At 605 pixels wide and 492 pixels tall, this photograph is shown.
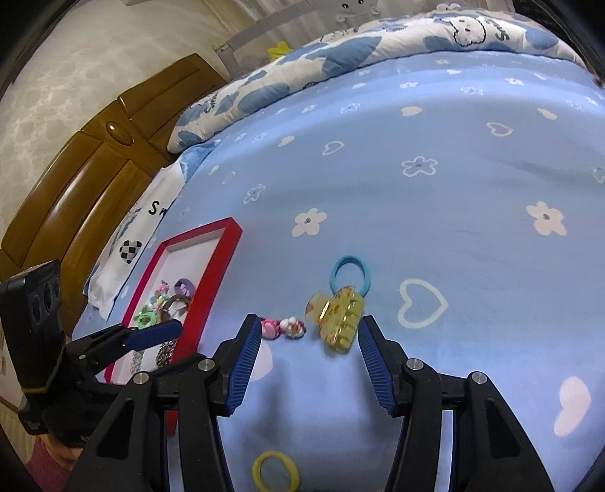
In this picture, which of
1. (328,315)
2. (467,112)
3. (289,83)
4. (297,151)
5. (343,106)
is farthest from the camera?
(289,83)

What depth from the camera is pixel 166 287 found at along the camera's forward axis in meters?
0.33

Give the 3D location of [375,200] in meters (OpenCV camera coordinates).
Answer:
(0.068, -0.059, 0.221)

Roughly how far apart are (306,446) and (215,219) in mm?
362

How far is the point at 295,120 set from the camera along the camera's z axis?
0.48 metres

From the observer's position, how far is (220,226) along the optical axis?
320 millimetres

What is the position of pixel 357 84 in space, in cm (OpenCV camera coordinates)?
(12.7, -44.5, 46.3)

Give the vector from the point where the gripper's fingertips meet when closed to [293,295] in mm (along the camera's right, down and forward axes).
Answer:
(-13, -5, 76)

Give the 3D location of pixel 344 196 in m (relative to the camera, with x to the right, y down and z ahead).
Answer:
(0.041, -0.068, 0.246)

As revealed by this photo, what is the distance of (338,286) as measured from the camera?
0.611 feet

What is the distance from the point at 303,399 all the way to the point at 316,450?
4.0 centimetres

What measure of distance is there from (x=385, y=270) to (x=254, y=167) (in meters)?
0.35

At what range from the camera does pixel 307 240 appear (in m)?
0.24

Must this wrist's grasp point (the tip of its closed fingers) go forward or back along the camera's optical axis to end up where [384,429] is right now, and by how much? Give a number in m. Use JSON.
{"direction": "back", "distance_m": 0.021}

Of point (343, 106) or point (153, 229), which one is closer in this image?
point (343, 106)

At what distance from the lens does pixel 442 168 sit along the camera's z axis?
7.84 inches

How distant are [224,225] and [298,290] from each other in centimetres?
17.5

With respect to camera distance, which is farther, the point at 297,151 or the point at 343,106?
the point at 343,106

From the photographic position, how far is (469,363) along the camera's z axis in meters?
0.11

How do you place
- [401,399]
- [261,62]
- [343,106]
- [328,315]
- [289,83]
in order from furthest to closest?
[261,62] → [289,83] → [343,106] → [328,315] → [401,399]

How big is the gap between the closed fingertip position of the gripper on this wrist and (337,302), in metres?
0.03

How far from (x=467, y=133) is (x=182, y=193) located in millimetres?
707

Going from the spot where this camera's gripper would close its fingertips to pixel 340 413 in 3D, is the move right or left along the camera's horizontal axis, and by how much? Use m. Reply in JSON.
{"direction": "right", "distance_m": 0.021}

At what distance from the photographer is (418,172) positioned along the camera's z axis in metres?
0.21

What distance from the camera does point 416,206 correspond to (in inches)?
7.56

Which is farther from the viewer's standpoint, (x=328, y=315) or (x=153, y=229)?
(x=153, y=229)

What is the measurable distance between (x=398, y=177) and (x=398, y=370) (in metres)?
0.21
